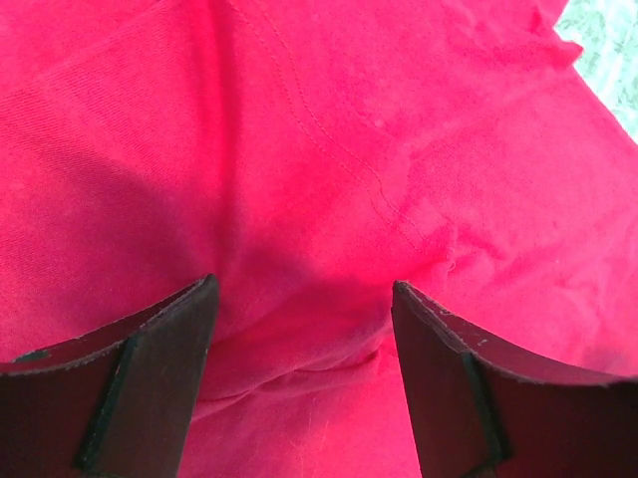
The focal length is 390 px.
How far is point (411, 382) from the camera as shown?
0.385 ft

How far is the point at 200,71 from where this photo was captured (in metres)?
0.137

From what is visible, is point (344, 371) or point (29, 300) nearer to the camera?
point (29, 300)

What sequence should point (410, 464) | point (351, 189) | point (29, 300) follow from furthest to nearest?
point (410, 464) > point (351, 189) > point (29, 300)

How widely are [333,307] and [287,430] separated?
62 millimetres

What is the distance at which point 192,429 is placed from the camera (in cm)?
15.5

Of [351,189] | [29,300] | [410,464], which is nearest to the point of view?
[29,300]

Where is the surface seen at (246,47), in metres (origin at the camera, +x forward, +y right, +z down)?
(0.141, -0.026, -0.071)

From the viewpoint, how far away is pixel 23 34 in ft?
0.367

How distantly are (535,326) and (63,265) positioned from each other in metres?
0.255

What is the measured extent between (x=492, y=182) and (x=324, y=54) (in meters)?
0.116

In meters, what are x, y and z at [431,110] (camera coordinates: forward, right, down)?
(0.184, 0.054, -0.062)

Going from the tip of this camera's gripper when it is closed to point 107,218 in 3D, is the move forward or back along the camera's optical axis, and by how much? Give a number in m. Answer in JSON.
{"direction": "back", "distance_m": 0.020}

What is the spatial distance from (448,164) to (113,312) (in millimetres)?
162

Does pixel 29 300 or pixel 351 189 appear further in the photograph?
pixel 351 189

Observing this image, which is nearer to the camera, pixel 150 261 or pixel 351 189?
pixel 150 261

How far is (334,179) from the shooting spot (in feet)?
0.537

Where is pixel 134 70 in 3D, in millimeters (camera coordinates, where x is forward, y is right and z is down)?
(127, -60, -56)

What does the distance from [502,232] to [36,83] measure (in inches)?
8.55

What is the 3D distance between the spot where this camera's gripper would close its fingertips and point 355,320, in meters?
0.038

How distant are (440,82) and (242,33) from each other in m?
0.096

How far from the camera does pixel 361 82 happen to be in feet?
0.549

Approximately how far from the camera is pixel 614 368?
297 millimetres

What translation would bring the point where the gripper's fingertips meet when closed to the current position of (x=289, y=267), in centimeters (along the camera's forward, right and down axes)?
(0.9, -0.5, -0.7)

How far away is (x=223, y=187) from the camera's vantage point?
0.145m

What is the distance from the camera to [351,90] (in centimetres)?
16.6

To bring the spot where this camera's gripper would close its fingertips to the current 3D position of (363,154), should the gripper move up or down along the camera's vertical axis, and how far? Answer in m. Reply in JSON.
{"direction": "up", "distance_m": 0.055}
